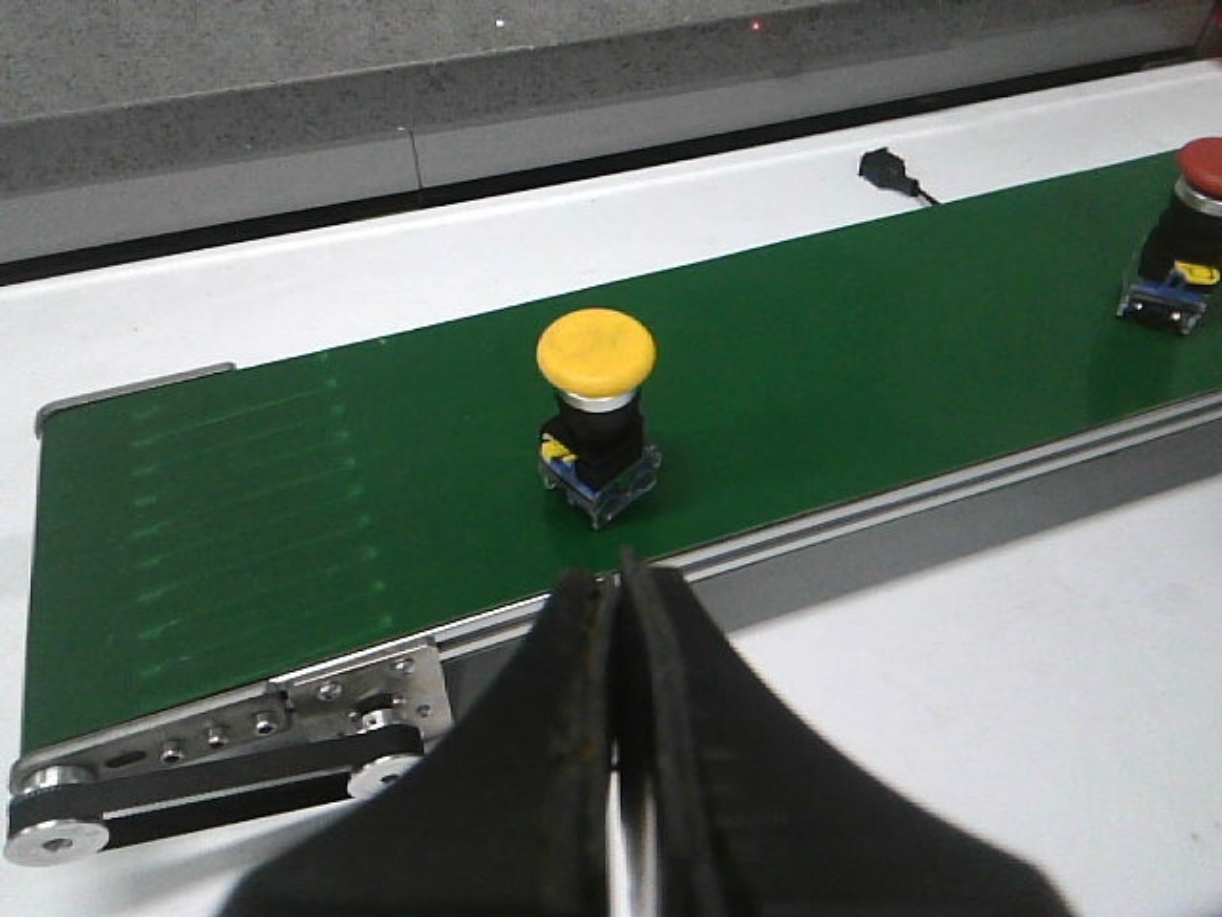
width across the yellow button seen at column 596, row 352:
1.5 inches
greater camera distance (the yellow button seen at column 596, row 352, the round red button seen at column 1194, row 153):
the round red button
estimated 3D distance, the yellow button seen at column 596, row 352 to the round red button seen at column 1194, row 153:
10.0 inches
